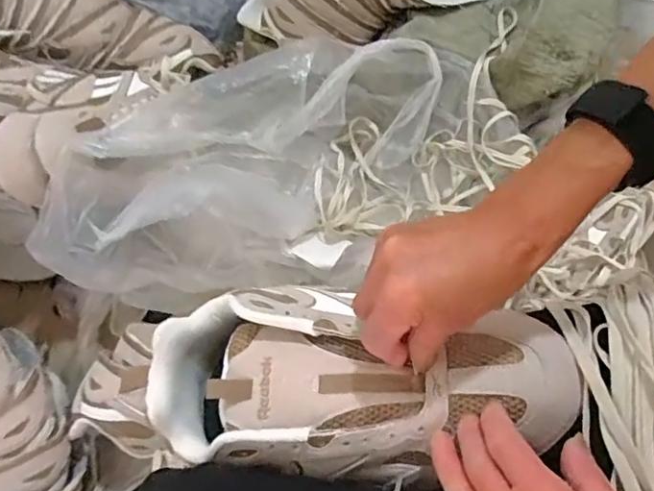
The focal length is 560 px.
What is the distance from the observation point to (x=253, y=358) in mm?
333

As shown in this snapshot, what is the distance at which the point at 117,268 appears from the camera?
62.4 cm

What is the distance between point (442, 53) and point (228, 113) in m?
0.275

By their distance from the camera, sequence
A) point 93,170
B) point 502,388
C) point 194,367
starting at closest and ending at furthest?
point 502,388
point 194,367
point 93,170

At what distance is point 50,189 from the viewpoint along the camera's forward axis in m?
0.617

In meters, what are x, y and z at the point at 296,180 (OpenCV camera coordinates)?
(-0.034, -0.079, 0.693)

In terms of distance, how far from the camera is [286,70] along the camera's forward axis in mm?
680

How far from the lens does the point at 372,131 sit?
2.471ft

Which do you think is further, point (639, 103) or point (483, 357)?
point (483, 357)

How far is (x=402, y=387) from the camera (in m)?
0.319

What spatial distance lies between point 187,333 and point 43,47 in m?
0.560

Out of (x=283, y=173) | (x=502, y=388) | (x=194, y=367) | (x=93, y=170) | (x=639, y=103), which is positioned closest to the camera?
(x=639, y=103)

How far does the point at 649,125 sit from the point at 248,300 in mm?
245

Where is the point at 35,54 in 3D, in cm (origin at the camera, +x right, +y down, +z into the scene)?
(-35.9, -24.0, 76.6)

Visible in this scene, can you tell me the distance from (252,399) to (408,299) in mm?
117

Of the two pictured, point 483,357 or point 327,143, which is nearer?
point 483,357

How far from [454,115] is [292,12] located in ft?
0.785

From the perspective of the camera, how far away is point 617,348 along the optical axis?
0.317 metres

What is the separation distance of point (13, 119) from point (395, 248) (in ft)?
1.609

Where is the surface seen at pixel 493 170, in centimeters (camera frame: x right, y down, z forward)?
(20.9, -9.4, 67.4)

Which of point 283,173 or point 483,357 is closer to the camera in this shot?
point 483,357

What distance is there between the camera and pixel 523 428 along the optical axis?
309 millimetres

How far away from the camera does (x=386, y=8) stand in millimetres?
737
